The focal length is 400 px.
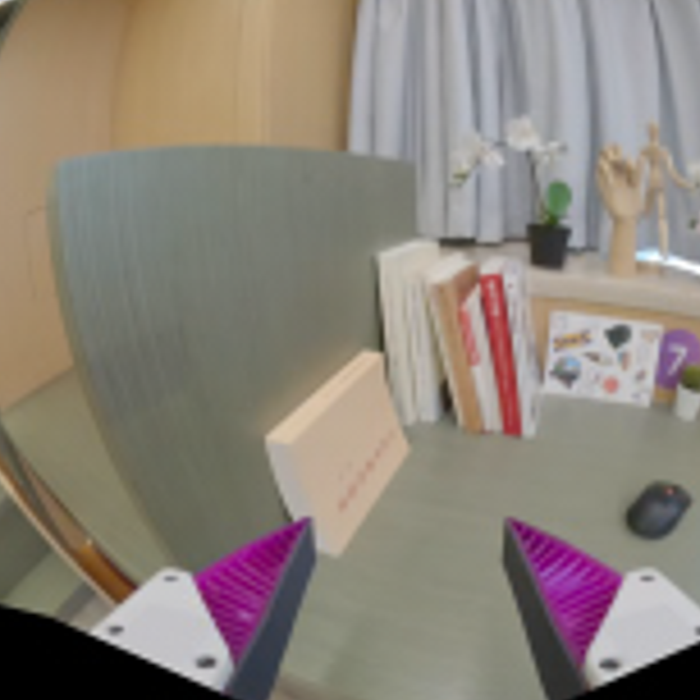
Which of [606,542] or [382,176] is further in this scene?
[382,176]

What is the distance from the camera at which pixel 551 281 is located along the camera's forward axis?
61.5cm

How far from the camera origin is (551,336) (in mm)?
639

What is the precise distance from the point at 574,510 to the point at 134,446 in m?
0.46

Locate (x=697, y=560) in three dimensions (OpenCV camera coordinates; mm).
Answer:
(377, 234, 264)

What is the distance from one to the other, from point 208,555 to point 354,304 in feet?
1.11

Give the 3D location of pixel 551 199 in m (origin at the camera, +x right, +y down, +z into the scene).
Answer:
(0.367, -0.291, 0.646)

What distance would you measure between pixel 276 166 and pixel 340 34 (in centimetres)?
91.8

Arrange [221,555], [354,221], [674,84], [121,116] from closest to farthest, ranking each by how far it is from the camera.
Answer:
[221,555], [354,221], [674,84], [121,116]

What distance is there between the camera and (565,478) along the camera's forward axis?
45.4 centimetres

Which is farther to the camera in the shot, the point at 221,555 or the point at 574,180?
the point at 574,180

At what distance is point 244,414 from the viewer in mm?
346

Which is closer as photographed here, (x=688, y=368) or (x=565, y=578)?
(x=565, y=578)

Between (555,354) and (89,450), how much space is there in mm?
896

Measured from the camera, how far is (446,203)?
909 mm

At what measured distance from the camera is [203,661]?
0.204 feet

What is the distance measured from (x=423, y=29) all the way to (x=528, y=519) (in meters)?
1.13

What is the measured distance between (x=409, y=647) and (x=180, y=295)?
0.35 m

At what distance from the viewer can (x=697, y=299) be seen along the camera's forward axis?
19.10 inches

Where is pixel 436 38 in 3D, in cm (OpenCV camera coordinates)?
(18.5, -80.1, 76.9)

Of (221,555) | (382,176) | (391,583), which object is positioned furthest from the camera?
(382,176)

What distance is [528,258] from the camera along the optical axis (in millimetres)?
757

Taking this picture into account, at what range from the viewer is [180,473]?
27.9 cm
